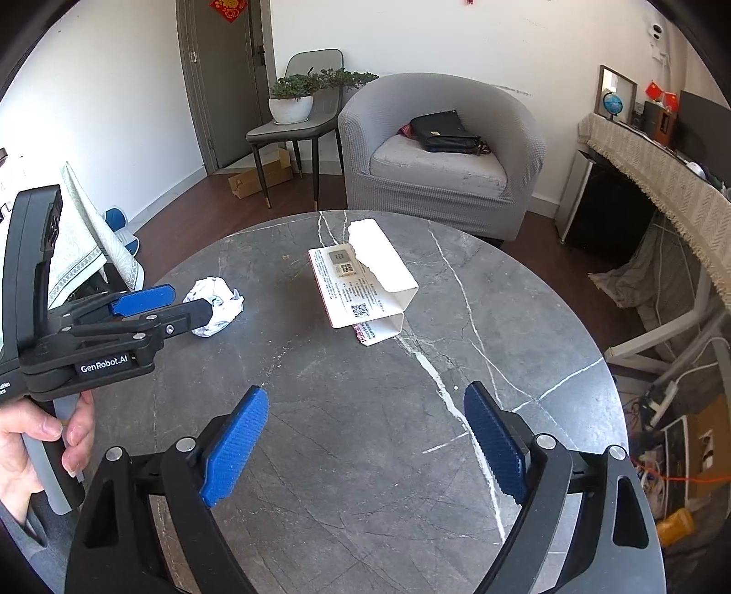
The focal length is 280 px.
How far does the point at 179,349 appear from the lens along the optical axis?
0.202m

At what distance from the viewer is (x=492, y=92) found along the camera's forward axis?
0.856 meters

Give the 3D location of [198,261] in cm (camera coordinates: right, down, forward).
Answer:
(-18.9, -5.3, 27.8)

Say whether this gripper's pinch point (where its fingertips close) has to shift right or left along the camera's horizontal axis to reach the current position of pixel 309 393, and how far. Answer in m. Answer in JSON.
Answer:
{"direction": "left", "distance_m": 0.038}

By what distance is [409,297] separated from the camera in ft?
0.591

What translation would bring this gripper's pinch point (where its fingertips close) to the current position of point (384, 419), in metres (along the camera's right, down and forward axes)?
(0.012, 0.033, 0.037)

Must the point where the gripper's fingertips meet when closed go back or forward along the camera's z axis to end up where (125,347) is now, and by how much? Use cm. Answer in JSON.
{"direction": "back", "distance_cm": 3.3}

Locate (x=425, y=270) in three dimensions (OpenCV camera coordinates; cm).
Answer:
(5.6, -3.4, 25.3)

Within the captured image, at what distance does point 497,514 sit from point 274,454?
0.141 m

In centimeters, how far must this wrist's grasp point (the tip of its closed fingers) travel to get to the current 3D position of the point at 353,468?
6.0

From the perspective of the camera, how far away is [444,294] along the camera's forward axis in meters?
0.233

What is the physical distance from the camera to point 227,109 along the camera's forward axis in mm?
1727

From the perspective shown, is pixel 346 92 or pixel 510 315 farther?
pixel 346 92

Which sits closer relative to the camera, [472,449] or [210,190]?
[472,449]

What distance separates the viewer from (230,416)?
84 mm

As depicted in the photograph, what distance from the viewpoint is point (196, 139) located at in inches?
65.47

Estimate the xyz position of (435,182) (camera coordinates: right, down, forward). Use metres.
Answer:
(0.238, -0.424, 0.860)

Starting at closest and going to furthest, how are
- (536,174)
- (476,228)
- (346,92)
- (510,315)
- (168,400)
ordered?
(168,400) → (510,315) → (536,174) → (476,228) → (346,92)

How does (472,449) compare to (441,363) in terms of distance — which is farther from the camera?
(441,363)

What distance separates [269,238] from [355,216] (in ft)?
0.339

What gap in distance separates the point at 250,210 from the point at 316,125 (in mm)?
616

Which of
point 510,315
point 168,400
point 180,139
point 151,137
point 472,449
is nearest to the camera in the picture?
point 472,449

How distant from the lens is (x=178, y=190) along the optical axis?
170.6 centimetres

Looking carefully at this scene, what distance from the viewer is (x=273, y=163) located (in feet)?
5.167

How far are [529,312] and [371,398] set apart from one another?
0.156 m

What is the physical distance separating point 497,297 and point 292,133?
1.180 meters

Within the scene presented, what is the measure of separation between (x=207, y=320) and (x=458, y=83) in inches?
55.22
